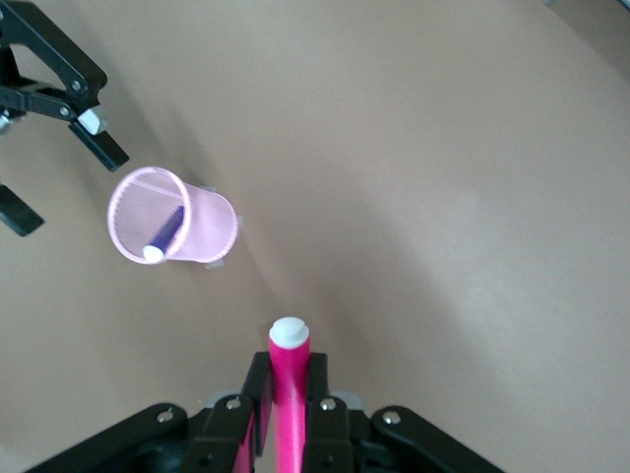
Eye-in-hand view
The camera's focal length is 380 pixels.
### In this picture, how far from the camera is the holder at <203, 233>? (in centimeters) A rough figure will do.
Around 38 centimeters.

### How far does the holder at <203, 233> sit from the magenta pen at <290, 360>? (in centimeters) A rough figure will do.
Looks like 27 centimeters.

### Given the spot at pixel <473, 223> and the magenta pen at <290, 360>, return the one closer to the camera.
The magenta pen at <290, 360> is nearer the lens.

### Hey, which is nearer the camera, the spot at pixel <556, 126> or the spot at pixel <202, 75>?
Closer: the spot at pixel <556, 126>

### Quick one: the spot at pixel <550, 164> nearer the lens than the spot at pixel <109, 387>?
yep

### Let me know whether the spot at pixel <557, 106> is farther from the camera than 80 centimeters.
nope

